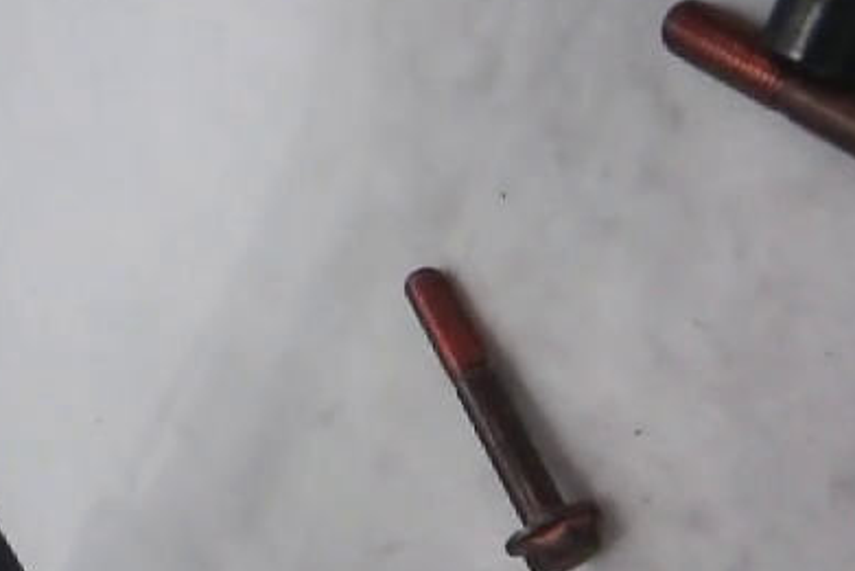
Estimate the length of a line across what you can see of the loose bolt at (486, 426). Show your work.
Real size ≈ 6.9 cm
Endpoints: (411, 308), (576, 565)
Size in pixels = sqrt((576 - 411)^2 + (565 - 308)^2) = 305 px
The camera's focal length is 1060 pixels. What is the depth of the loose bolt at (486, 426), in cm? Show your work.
Depth = focal length * real size / size in pixels = 1060 * 6.9 / 305 = 24.0 cm
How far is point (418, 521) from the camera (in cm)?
26.5
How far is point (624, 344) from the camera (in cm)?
20.9
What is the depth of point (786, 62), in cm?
16.4
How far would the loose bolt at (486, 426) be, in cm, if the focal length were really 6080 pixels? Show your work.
Depth = focal length * real size / size in pixels = 6080 * 6.9 / 305 = 137.5 cm
